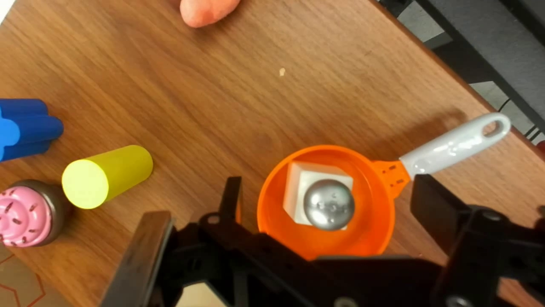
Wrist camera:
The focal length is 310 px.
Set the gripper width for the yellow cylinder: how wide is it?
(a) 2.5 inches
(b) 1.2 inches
(b) 1.2 inches
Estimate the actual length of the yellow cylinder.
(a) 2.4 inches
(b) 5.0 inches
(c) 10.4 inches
(a) 2.4 inches
